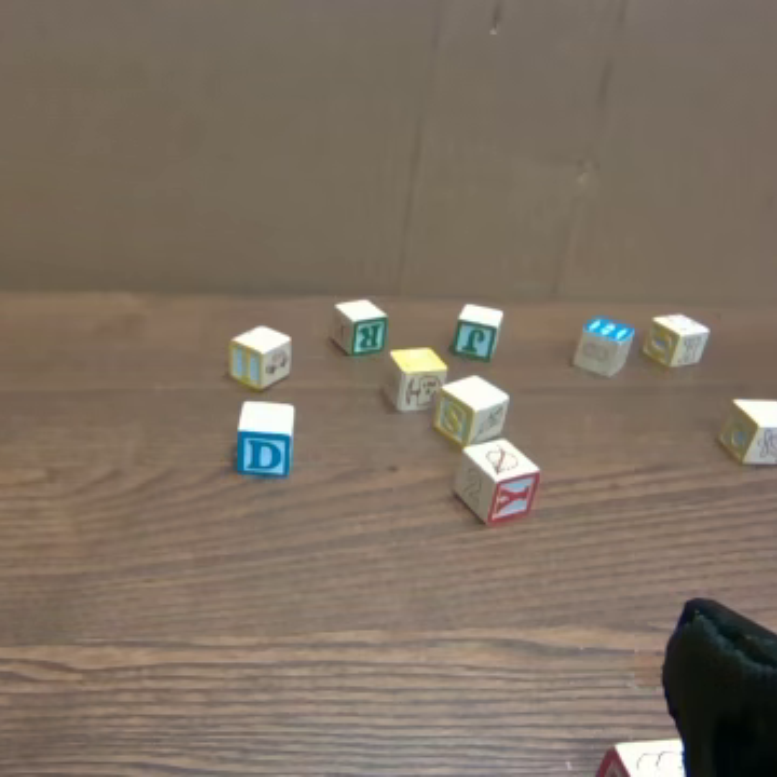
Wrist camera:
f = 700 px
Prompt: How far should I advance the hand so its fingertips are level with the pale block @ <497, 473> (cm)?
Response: 23.2cm

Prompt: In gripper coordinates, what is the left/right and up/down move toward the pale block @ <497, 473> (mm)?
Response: 105mm right and 123mm down

